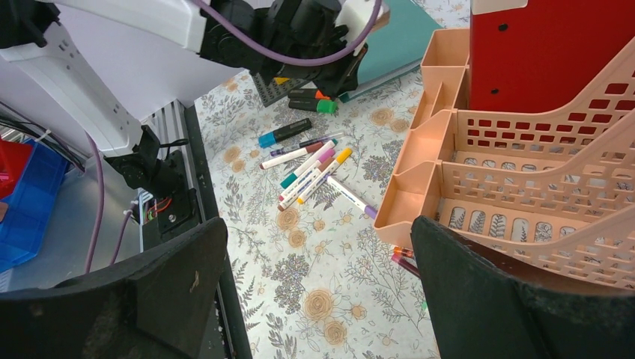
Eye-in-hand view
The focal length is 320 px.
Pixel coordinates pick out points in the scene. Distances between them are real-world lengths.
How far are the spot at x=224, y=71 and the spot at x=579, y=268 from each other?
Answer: Roughly 825mm in a straight line.
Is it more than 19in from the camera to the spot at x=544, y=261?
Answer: no
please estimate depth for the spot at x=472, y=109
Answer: Its depth is about 402mm.
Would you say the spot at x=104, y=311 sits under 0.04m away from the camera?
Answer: no
